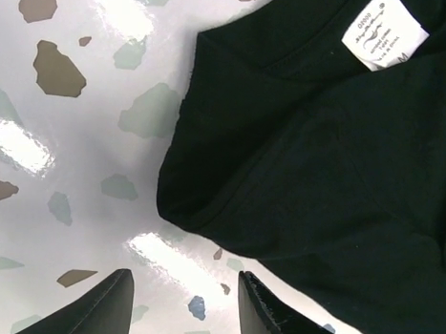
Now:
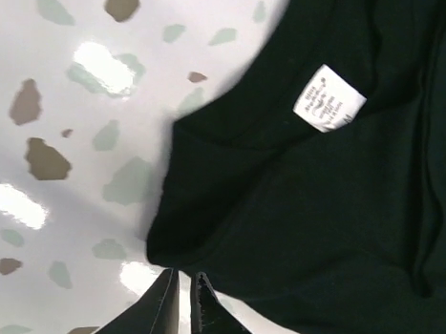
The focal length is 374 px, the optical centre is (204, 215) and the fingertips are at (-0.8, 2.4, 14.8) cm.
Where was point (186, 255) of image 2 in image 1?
[197, 206]
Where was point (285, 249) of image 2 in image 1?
[311, 206]
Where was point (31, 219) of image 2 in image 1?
[33, 139]
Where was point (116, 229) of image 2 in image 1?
[129, 164]
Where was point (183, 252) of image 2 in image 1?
[195, 199]
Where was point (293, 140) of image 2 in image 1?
[337, 77]
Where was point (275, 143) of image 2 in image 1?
[316, 77]
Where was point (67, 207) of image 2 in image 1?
[76, 131]
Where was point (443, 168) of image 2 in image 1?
out of view
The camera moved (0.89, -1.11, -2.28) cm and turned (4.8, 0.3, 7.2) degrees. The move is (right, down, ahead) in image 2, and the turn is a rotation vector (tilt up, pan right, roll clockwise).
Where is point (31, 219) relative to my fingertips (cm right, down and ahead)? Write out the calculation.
Match in image 1: (33, 139)
Lens distortion: small
Without the rotation = (33, 139) rotated by (-4.8, -0.3, -7.2) degrees = (26, 193)
Parallax in y = 193 - 219 = -26 px
Pixels from centre = 193 - 215 = -22 px
Depth = (focal length × move down - pixels from centre × move ahead) / parallax = (374 × (-1.11) - (-22) × (-2.28)) / (-26) = (-415.14 - 50.16) / (-26) = -465.3 / (-26) = 17.9 cm
Right of the camera ≈ -8.4 cm
Down from the camera ≈ 0.1 cm
From the fingertips = (right, down, depth) - fingertips = (-8.4, 0.1, 17.9) - (-0.8, 2.4, 14.8) = (-7.6, -2.3, 3.1) cm
Between the fingers? no
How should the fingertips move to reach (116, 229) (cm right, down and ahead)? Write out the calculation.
Match in image 1: (129, 164)
Lens distortion: small
Without the rotation = (129, 164) rotated by (-4.8, -0.3, -7.2) degrees = (124, 205)
Parallax in y = 205 - 229 = -24 px
Pixels from centre = 205 - 215 = -10 px
Depth = (focal length × move down - pixels from centre × move ahead) / parallax = (374 × (-1.11) - (-10) × (-2.28)) / (-24) = (-415.14 - 22.8) / (-24) = -437.94 / (-24) = 18.2 cm
Right of the camera = (x - centre x) × depth / focal length = (116 - 204) × 18.2 / 374 = -4.3 cm
Down from the camera = (y - centre y) × depth / focal length = (229 - 215) × 18.2 / 374 = 0.7 cm
From the fingertips = (right, down, depth) - fingertips = (-4.3, 0.7, 18.2) - (-0.8, 2.4, 14.8) = (-3.5, -1.7, 3.4) cm
Between the fingers? no
